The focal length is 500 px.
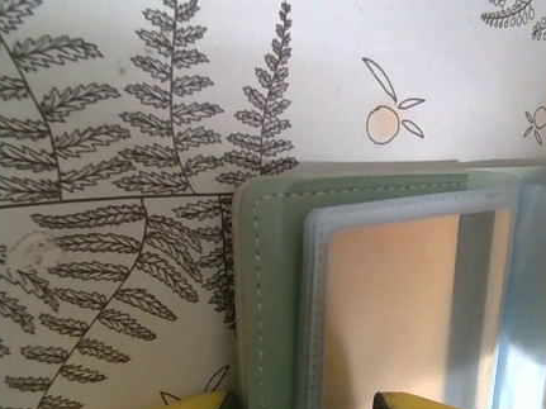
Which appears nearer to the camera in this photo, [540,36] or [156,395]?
[156,395]

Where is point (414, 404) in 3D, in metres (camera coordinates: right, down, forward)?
(0.024, 0.033, 0.079)

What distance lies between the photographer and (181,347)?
0.09 metres

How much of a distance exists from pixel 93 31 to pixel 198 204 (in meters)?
0.03

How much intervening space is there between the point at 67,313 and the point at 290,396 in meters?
0.04

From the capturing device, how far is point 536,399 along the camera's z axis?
0.13 m

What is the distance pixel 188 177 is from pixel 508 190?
3.06 inches

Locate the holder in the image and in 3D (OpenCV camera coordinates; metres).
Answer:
[267,245], at (-0.001, 0.007, 0.086)

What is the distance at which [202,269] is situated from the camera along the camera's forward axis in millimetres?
88

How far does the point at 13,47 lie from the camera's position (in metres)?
0.07

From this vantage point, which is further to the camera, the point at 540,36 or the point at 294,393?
the point at 540,36

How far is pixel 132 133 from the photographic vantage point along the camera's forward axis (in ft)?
0.26

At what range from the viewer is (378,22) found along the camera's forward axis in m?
0.10

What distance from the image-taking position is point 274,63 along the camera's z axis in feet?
0.29

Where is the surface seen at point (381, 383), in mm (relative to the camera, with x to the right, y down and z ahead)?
(23, 37, 100)

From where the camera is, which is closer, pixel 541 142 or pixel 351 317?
pixel 351 317

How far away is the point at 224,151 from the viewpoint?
0.283ft
